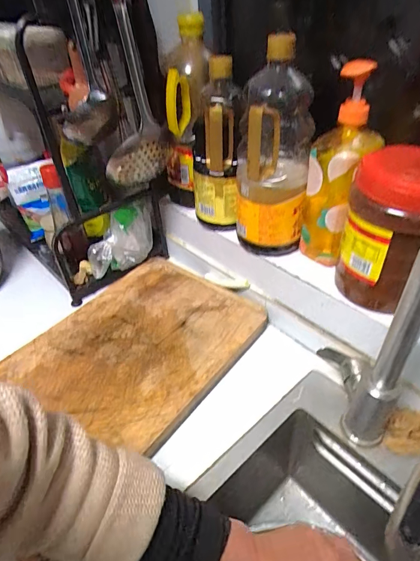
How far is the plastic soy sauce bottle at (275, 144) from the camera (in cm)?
54.8
